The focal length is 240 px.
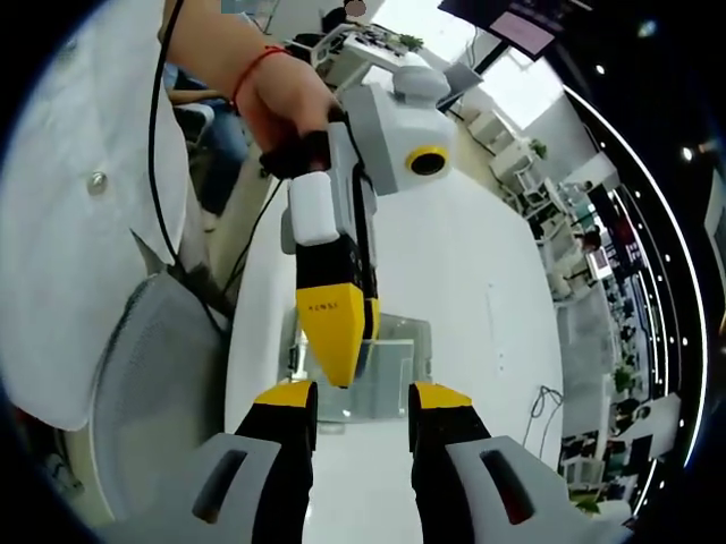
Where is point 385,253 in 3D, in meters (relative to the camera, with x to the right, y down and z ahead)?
(0.041, -0.047, 0.464)

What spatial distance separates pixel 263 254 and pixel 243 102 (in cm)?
25.2

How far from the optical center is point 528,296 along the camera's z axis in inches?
28.77

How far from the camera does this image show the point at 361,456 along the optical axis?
11.51 inches

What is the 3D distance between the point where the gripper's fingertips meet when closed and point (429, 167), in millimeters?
138

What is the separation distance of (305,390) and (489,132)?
198.51 inches

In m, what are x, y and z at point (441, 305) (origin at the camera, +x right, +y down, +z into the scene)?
(0.165, 0.059, 0.487)

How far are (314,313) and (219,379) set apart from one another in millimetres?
257

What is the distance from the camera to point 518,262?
0.788 metres

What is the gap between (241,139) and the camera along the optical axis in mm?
749

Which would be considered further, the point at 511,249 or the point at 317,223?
the point at 511,249

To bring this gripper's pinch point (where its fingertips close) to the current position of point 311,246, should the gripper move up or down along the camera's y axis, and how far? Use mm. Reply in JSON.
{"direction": "up", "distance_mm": 75}

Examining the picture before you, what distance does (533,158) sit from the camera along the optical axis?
103.60 inches

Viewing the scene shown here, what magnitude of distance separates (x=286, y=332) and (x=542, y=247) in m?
2.280

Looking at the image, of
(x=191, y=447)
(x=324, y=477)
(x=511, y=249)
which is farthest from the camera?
(x=511, y=249)

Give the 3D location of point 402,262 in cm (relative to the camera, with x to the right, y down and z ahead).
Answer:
(7.7, -3.0, 47.7)

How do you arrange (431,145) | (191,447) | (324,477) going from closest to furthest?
1. (431,145)
2. (191,447)
3. (324,477)

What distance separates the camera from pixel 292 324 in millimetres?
330

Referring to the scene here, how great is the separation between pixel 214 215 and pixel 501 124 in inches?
184.29

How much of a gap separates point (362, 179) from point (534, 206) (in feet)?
12.383

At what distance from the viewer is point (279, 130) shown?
0.131 metres

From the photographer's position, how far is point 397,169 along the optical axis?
0.141m

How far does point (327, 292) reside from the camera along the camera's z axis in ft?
0.314

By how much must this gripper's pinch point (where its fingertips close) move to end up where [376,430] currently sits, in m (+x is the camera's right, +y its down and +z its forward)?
(0.015, 0.177, 0.196)

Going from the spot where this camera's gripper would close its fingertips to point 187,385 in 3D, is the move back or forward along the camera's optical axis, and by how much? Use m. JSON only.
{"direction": "forward", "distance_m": 0.068}

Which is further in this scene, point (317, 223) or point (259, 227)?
point (259, 227)

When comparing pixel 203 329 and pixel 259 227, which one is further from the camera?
pixel 259 227
